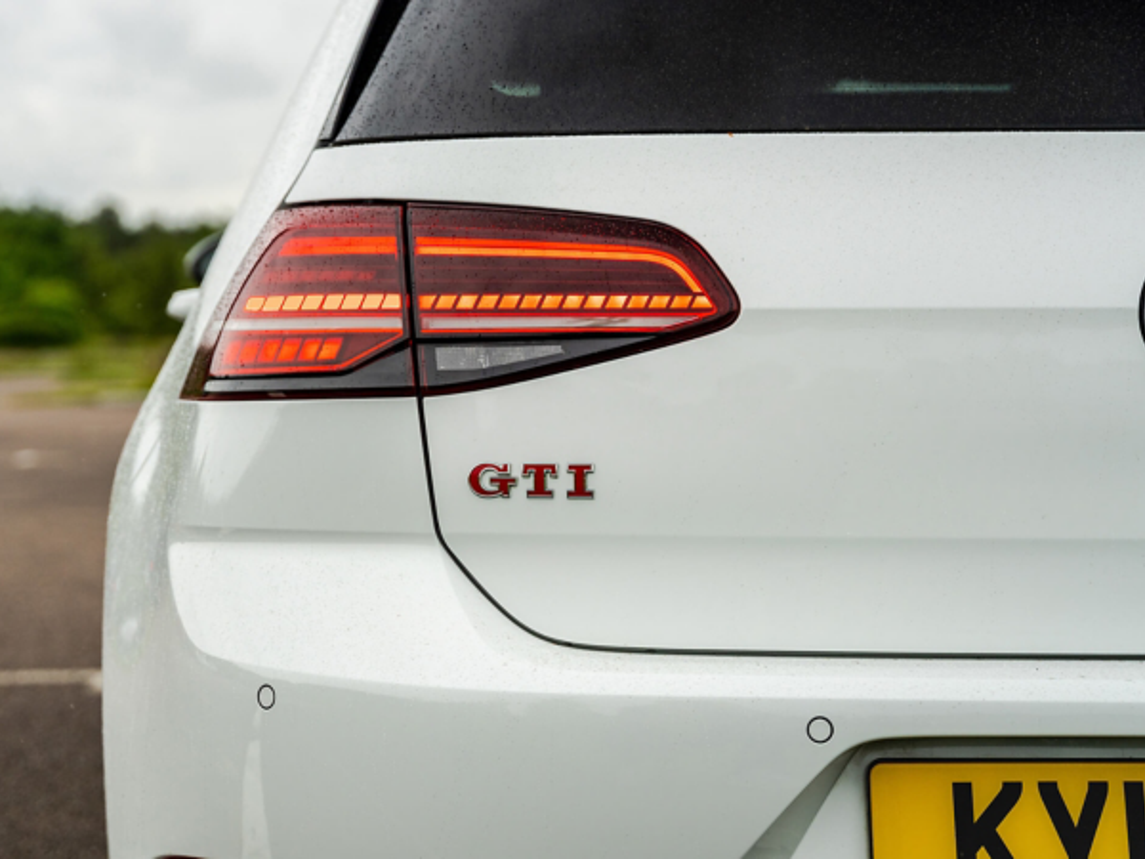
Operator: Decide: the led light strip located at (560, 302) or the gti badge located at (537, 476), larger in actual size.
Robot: the led light strip
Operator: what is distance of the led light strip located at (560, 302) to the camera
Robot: 128 cm
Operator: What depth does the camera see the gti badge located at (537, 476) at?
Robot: 127 cm
